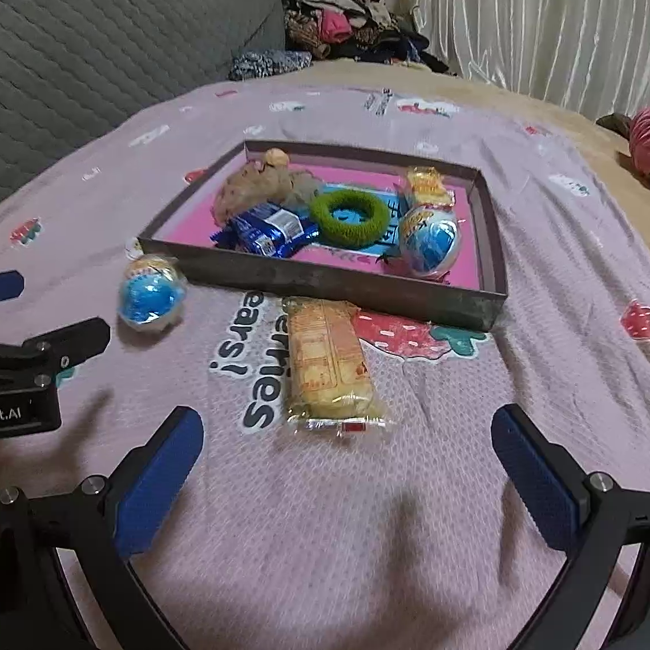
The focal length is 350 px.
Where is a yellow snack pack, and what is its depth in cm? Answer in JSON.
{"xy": [327, 365], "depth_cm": 18.1}
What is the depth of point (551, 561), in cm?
12.1
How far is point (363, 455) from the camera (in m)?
0.17
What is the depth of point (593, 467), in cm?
15.7
